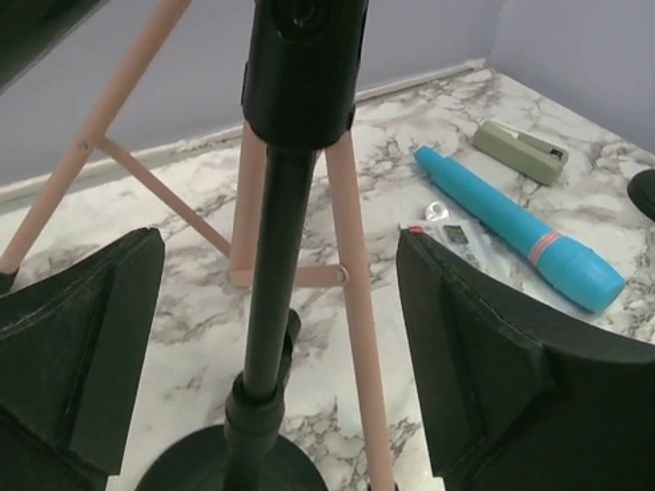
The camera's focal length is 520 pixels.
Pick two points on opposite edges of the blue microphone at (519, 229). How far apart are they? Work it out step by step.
True size ≈ 23.3 cm
Edges: (416, 151), (614, 300)
Size in the image = sqrt((614 - 416)^2 + (300 - 151)^2) = 248 px
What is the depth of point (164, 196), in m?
0.345
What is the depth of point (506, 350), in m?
0.072
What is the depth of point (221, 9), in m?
0.501
